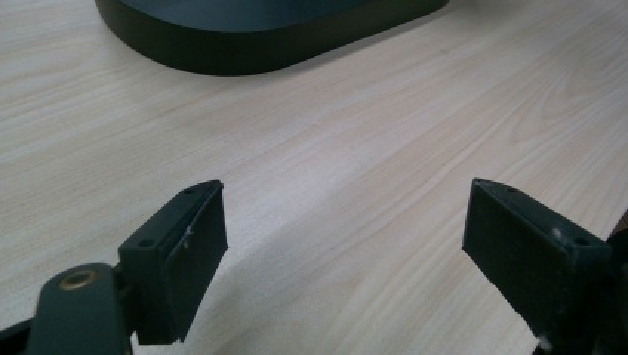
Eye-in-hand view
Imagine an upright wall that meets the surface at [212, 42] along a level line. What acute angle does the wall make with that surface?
1 degree.

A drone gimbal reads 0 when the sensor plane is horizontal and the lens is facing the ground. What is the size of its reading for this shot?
31 degrees.

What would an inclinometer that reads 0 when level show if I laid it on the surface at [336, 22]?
89 degrees.

